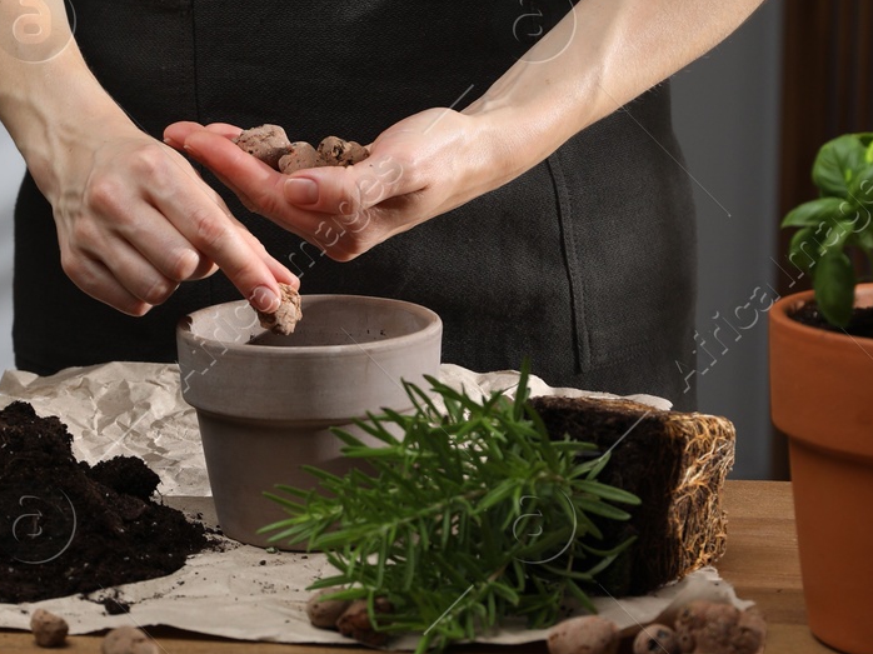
Operator: Estimate the camera's range to the brown parchment paper.
Robot: 5.7 ft
Operator: How far does the rosemary sprig extend at its longest?
Robot: 0.6 ft
